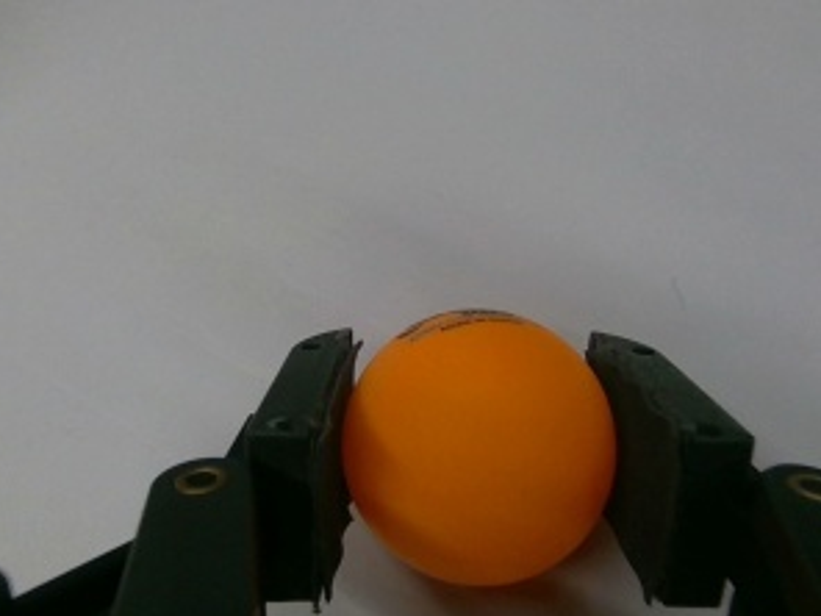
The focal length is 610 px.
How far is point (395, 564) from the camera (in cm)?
10.2
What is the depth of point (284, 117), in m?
0.166
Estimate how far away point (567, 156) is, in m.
0.147
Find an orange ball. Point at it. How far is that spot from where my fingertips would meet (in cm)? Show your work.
Where the fingertips would meet: pixel (457, 367), depth ≈ 11.2 cm
Orange ball: pixel (478, 437), depth ≈ 6.9 cm
Ahead = object depth - fingertip depth = 6.9 - 11.2 = -4.3 cm
Right of the fingertips ≈ -0.1 cm
Down from the fingertips ≈ 0.5 cm
Total distance = √(ahead² + right² + down²) = √((-4.3)² + (-0.1)² + 0.5²) = 4.3 cm
